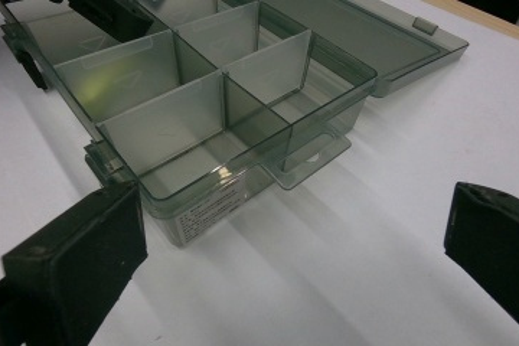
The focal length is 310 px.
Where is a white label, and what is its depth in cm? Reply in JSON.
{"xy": [203, 215], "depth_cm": 13.3}
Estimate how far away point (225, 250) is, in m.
0.14
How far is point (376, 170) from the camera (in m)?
0.18
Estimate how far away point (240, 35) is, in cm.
21.1
